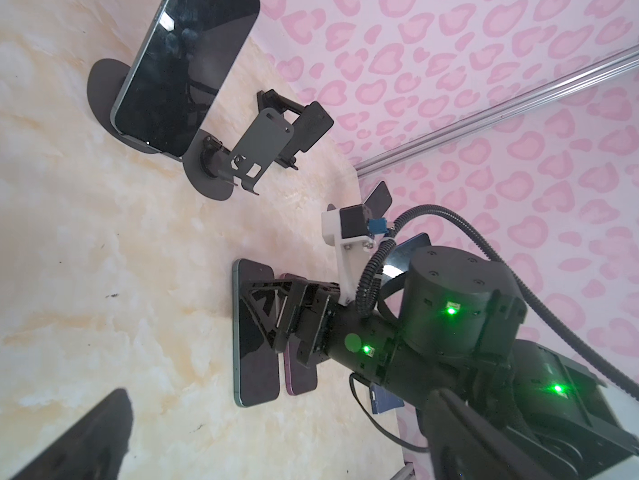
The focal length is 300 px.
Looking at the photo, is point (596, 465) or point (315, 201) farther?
point (315, 201)

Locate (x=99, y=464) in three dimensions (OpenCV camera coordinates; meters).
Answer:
(-0.056, 0.054, 0.072)

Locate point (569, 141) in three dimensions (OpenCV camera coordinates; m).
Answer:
(0.560, -0.211, 0.776)

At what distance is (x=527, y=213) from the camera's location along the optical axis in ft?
2.56

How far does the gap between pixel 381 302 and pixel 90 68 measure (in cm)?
32.0

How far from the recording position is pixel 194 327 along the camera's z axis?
27.7 centimetres

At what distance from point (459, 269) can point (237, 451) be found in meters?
0.25

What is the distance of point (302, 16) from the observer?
554 millimetres

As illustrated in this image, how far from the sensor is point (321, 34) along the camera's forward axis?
59.1cm

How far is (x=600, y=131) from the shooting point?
0.75 m

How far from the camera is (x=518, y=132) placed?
82.8 cm

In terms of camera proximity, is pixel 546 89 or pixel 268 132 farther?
pixel 546 89

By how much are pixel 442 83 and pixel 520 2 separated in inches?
6.97

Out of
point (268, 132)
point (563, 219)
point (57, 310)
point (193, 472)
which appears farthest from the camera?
point (563, 219)

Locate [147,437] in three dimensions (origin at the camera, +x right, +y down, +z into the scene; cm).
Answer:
(-12.9, 13.8, 21.4)

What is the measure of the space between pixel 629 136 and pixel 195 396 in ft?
3.10

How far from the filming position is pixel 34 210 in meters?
0.18

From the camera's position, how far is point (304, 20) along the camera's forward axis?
1.849ft

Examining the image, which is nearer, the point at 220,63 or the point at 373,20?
the point at 220,63

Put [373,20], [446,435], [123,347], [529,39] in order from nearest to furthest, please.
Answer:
[446,435], [123,347], [373,20], [529,39]

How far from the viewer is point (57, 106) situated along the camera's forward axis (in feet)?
0.68

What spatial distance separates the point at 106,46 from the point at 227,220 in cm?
19.8

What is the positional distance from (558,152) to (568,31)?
0.23m
